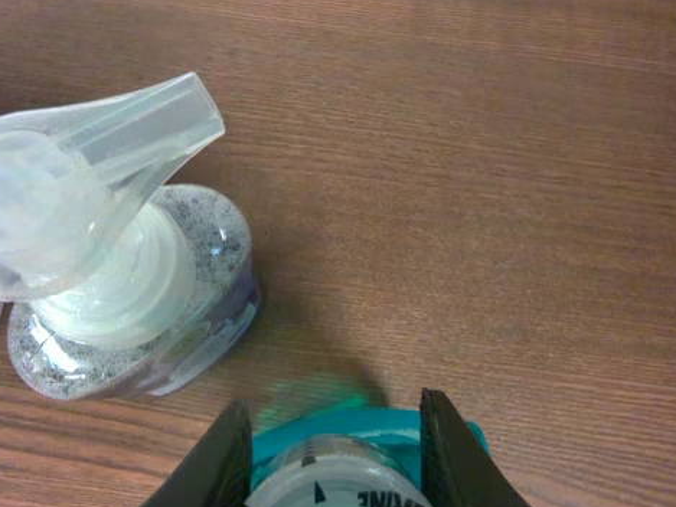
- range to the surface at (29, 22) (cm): 28
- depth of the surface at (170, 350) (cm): 15
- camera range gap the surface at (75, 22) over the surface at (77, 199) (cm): 21
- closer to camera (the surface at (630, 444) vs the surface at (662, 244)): surface at (630, 444)
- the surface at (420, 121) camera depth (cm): 29
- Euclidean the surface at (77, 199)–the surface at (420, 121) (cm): 24
